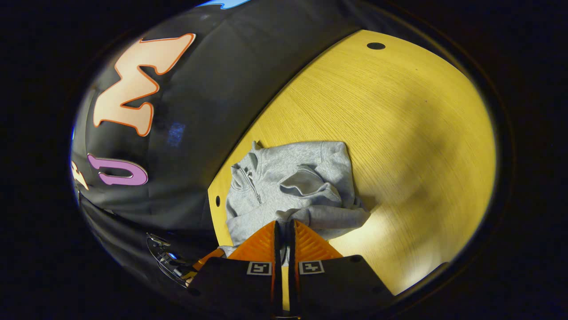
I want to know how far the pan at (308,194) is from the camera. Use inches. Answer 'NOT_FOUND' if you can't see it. NOT_FOUND
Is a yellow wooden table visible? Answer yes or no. Yes.
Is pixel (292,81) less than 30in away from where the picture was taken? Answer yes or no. Yes.
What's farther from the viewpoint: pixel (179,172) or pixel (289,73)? Of pixel (179,172) and pixel (289,73), the one farther from the camera is pixel (179,172).
